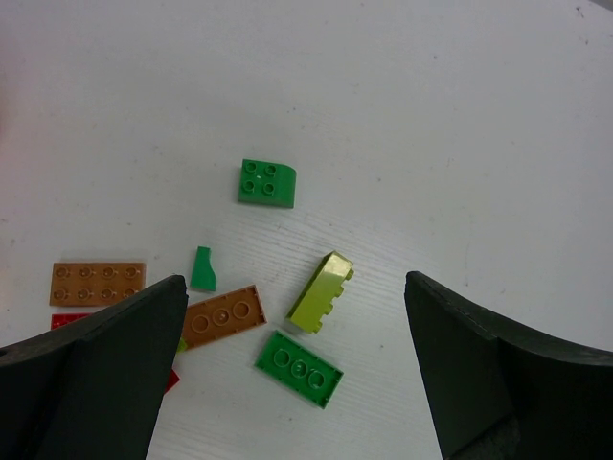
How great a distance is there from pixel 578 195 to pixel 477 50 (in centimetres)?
18.6

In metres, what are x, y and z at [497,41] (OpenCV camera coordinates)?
(0.207, -0.209, 0.410)

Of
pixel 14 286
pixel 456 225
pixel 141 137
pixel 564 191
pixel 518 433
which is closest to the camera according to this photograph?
pixel 518 433

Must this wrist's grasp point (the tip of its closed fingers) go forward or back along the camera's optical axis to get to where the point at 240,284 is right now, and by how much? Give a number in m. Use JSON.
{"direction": "forward", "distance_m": 0.158}

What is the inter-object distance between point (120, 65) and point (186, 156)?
0.329 feet

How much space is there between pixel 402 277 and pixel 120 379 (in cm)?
27.1

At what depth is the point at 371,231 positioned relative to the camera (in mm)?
337

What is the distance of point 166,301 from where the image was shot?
128 millimetres

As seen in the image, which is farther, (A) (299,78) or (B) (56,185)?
(A) (299,78)

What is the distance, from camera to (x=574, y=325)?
0.356 m

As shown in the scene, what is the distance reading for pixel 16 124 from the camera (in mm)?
299

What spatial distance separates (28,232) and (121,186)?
7.5 centimetres

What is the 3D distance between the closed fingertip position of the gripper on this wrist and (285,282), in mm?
167

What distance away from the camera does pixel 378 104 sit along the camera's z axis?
36.5 centimetres

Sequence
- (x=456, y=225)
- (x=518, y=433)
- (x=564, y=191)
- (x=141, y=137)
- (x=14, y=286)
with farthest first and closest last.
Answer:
(x=564, y=191) → (x=456, y=225) → (x=141, y=137) → (x=14, y=286) → (x=518, y=433)

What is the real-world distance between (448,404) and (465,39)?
0.414 meters

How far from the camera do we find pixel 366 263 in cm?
33.0

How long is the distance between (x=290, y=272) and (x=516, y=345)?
0.812 ft

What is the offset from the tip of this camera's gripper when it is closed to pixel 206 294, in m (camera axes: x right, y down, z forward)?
(-0.076, 0.030, 0.151)

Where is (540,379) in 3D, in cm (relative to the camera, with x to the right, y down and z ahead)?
(3.8, 2.4, 6.2)

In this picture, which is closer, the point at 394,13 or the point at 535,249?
the point at 535,249

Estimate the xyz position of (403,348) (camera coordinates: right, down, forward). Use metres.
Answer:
(0.081, 0.098, 0.321)

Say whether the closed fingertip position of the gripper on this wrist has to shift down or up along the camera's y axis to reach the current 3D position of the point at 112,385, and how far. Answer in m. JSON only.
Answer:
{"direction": "down", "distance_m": 0.019}

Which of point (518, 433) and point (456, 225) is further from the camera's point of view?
point (456, 225)

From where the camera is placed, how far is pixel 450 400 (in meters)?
0.102

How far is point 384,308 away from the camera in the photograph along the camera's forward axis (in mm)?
325

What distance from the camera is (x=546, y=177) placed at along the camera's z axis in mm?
385
